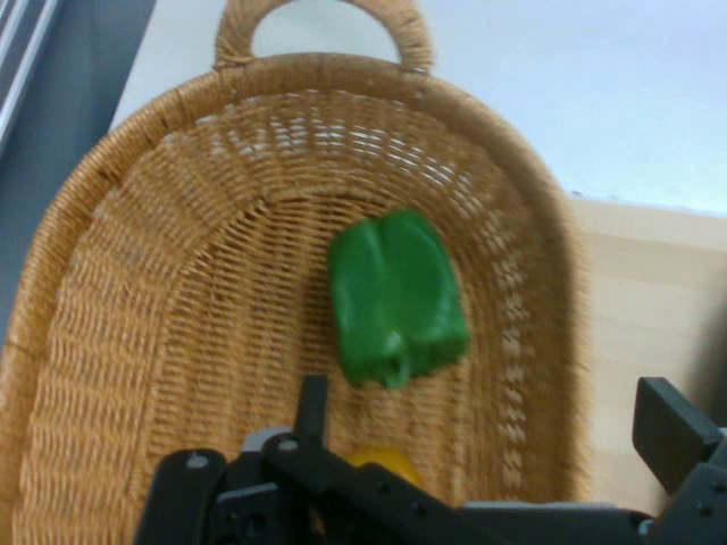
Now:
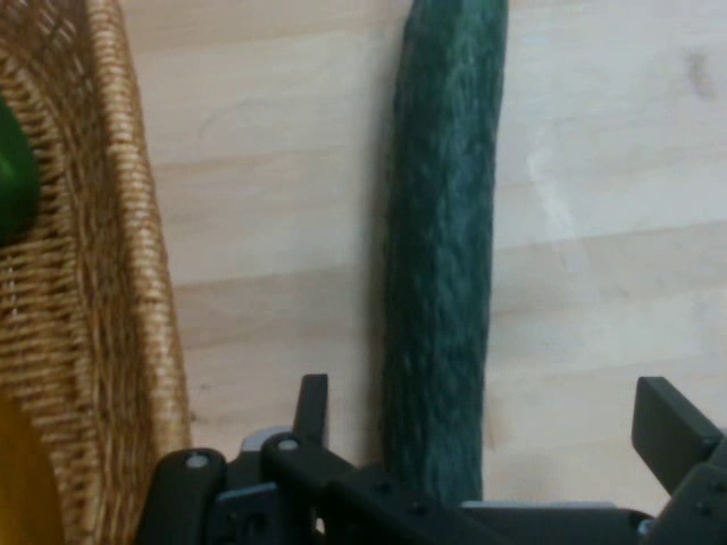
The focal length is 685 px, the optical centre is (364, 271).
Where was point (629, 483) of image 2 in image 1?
out of view
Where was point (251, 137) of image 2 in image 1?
[606, 343]
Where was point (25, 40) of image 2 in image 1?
[465, 238]
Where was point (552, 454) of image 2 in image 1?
out of view
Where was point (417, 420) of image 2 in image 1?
out of view
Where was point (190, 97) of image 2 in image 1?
hidden
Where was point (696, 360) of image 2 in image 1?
out of view
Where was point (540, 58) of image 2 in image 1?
out of view
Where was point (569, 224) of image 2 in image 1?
out of view
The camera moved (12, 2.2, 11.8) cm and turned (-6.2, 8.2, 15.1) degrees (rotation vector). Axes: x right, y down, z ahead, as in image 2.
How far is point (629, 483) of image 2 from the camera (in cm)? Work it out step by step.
Match in image 1: out of view, so can't triangulate
Depth by eye ≈ 24.1 cm
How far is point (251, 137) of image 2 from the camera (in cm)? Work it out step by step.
Match in image 1: (606, 343)
Lens distortion: small
Corrected for the turn = (606, 343) rotated by (6.2, -8.2, -15.1) degrees = (501, 218)
Shift in x = 501 − 251 = 250 px
Pixels from centre = 501 − 364 = 137 px
Depth = (focal length × move right − pixels from centre × move ahead) ÷ shift = (685 × 12 − 137 × 11.8) ÷ 250 = (8220 − 1616.6) ÷ 250 = 6603.4 ÷ 250 = 26.4 cm
